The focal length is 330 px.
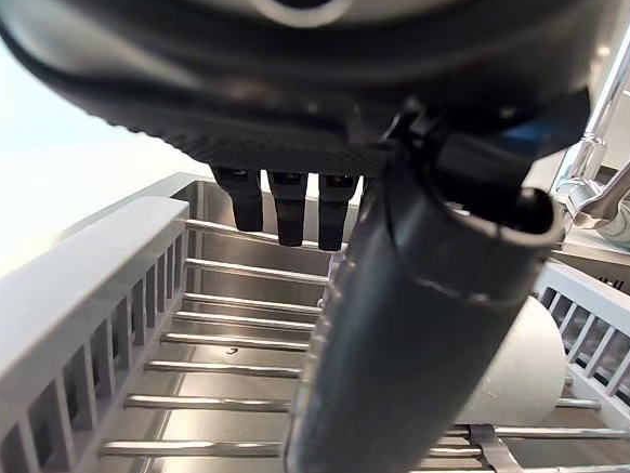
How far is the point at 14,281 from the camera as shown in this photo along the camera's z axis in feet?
0.406

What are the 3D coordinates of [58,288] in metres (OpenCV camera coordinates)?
(-0.090, 0.019, 0.123)

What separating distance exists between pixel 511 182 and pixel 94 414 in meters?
0.163

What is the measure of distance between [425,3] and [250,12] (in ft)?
0.068

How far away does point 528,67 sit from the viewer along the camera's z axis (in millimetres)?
42

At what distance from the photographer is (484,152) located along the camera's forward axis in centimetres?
5.0

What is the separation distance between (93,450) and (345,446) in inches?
4.72

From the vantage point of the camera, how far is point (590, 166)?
1.115 feet

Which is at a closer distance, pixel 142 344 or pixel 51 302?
pixel 51 302

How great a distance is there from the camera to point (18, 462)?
0.093m

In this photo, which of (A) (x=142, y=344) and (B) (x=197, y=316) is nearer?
(A) (x=142, y=344)

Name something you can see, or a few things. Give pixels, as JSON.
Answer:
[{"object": "cup", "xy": [527, 368]}]

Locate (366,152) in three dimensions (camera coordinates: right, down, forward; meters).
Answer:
(0.009, -0.015, 0.059)

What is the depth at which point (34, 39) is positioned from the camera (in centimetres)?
4.7

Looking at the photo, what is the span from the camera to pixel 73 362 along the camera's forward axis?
0.410 ft

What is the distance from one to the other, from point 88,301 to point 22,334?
2.5 cm

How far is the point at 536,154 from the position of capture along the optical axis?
0.167ft
